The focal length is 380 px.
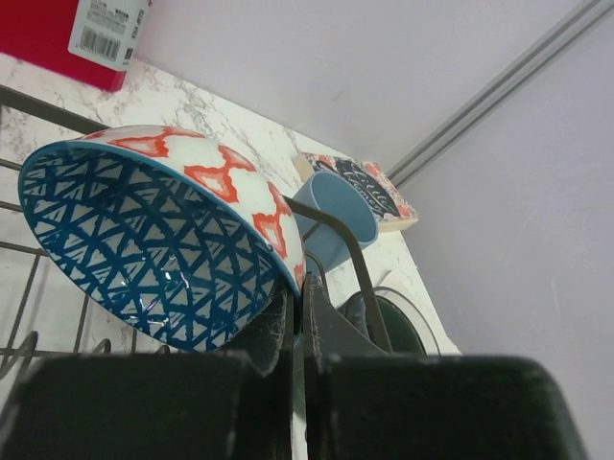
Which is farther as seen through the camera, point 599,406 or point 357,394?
point 599,406

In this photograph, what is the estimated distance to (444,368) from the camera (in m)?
0.034

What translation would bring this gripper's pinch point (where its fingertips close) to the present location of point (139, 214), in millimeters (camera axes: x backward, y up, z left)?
(-27, 29, 76)

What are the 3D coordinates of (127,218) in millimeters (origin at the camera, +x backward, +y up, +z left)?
(-175, 6, 83)

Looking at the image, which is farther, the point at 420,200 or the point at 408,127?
the point at 420,200

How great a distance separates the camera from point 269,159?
1.597 feet

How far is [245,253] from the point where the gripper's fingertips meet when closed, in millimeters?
43

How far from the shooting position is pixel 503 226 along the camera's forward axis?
1.806ft

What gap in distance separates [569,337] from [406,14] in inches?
17.75

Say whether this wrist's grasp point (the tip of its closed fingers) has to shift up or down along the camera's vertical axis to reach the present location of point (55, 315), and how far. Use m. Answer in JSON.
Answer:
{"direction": "down", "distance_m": 0.032}

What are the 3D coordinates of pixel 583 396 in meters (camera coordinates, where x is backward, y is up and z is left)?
(-0.439, -0.196, -0.329)

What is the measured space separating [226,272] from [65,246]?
0.071 metres

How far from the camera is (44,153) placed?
0.118 meters

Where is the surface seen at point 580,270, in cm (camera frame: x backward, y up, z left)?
(-46.5, -5.0, -34.5)

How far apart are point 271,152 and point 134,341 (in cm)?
31.7

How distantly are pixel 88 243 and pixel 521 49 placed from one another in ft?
2.033

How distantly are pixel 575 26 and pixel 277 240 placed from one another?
0.613 m

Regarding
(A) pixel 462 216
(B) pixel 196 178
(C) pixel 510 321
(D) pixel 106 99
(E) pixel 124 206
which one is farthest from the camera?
(A) pixel 462 216

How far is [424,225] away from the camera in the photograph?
2.145 ft

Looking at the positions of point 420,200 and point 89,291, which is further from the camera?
point 420,200

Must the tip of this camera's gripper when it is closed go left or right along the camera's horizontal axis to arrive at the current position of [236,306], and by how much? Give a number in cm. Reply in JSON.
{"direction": "left", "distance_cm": 3.1}

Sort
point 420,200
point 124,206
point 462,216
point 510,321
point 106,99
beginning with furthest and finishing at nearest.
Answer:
point 420,200 → point 462,216 → point 510,321 → point 106,99 → point 124,206

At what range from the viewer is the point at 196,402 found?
32 mm

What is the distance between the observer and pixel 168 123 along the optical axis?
15.83 inches

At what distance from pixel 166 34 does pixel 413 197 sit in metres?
0.470

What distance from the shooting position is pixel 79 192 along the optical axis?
153mm

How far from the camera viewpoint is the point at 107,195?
16.3cm
